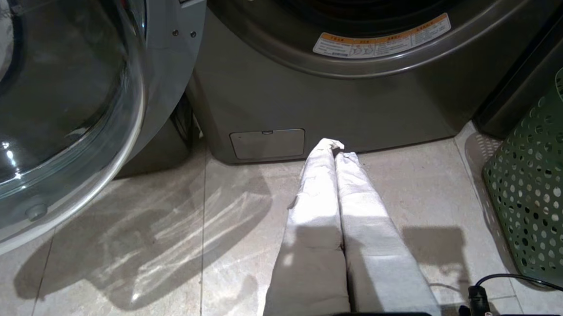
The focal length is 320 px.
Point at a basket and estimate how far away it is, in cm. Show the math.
Location: (550, 169)
Edges: (549, 88), (549, 281)
Apparent span = 281 - 88 = 193 px
True span ≈ 36.4 cm
Depth = focal length * true span / apparent span = 320 * 36.4 / 193 = 60.4 cm
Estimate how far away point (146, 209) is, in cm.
73.9
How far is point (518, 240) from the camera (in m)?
0.675
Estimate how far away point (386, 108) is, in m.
0.670
